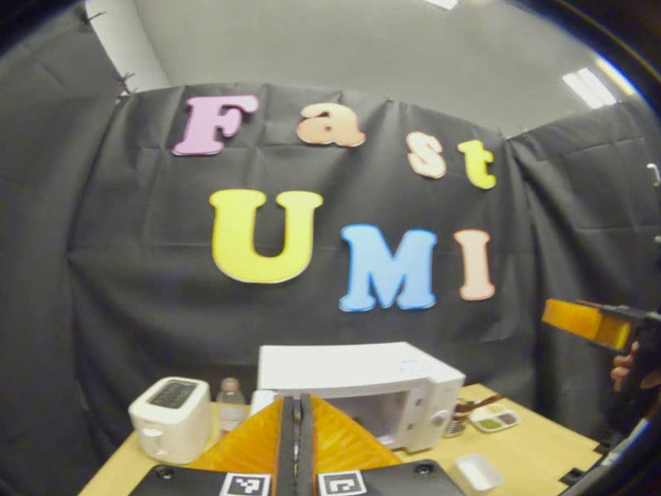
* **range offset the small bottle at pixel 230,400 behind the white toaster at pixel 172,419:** 13.0 centimetres.
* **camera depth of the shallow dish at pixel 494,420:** 57.6 centimetres.
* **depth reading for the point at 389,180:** 98.5 centimetres.
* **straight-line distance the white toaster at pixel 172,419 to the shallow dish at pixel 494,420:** 90.4 centimetres.
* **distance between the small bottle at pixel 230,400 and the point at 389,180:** 94.3 centimetres.
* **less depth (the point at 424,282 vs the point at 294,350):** The point at 294,350.
